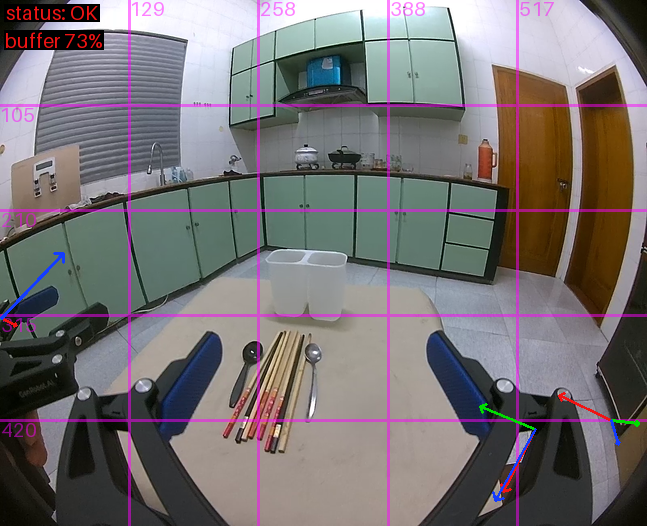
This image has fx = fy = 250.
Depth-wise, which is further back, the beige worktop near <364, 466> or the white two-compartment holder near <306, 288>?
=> The white two-compartment holder.
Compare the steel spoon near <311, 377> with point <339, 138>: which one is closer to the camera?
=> The steel spoon near <311, 377>.
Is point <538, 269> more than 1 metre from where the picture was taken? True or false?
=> True.
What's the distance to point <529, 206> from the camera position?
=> 1.68 metres.
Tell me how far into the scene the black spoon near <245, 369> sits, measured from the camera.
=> 0.35 metres.
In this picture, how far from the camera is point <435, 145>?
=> 1.93 metres.
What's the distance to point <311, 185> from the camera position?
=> 2.04 metres.
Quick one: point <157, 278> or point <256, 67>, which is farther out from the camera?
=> Point <256, 67>.
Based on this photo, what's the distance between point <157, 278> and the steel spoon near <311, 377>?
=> 1.52 metres.
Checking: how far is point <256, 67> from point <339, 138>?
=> 1.21 metres.
